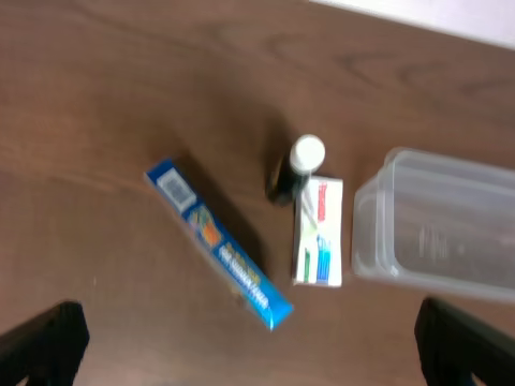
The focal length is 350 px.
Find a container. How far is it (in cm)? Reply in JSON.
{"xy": [462, 223], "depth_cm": 44.9}
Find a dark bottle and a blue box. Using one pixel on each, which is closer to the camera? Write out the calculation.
Dark bottle: pixel (298, 164), depth ≈ 32.2 cm
Blue box: pixel (230, 258), depth ≈ 29.0 cm
Compare the depths: 29.0 < 32.2
Answer: blue box
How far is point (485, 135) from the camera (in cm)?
50.5
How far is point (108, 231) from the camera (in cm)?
38.1
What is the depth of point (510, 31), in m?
0.539
